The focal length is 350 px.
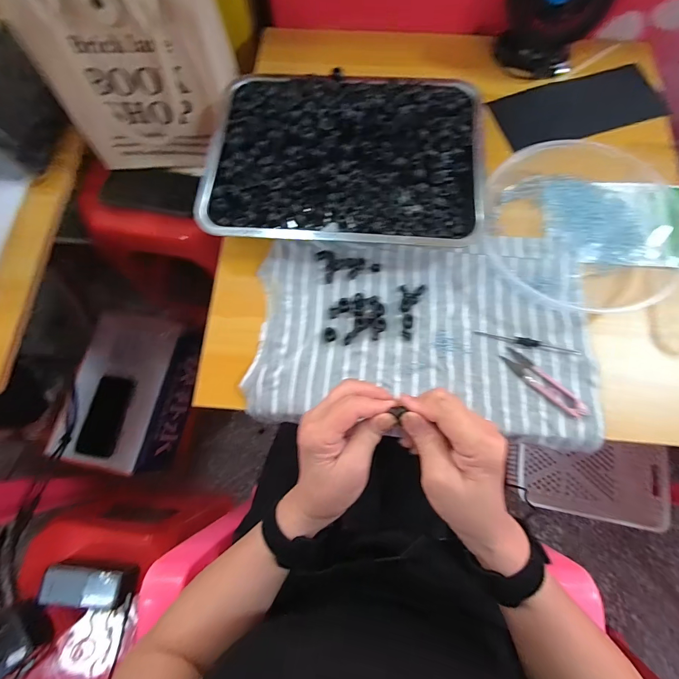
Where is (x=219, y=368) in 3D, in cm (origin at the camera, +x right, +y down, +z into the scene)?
(-14.7, 3.6, 43.4)

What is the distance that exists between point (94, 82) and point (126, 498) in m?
0.790

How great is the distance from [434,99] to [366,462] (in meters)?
0.452

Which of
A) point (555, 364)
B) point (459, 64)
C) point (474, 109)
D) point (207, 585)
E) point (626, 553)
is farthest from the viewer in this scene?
point (626, 553)

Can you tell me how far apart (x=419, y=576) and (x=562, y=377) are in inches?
11.11

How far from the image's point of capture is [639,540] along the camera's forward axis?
816mm

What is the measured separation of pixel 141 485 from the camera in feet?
2.696

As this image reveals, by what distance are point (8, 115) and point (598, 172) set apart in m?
0.830

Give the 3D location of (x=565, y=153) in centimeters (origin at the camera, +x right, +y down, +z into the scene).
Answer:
(28.8, -23.7, 45.0)

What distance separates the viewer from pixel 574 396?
387 millimetres

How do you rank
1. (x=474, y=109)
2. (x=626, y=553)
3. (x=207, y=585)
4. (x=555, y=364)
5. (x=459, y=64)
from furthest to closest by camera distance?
1. (x=626, y=553)
2. (x=459, y=64)
3. (x=474, y=109)
4. (x=555, y=364)
5. (x=207, y=585)

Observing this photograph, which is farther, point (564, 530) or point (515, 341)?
point (564, 530)

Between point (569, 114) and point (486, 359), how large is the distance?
0.459 meters

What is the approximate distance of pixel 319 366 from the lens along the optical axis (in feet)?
1.352

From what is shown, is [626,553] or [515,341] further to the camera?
[626,553]

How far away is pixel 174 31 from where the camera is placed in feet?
1.374

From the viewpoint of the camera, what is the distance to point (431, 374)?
40.5 cm

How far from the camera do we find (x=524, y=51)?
511 mm

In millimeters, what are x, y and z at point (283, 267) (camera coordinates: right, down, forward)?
(-70, -90, 444)

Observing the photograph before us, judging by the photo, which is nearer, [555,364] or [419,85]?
[555,364]

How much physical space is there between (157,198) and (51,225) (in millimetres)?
165

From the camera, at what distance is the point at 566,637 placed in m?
0.267

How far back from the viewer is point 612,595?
2.601 ft
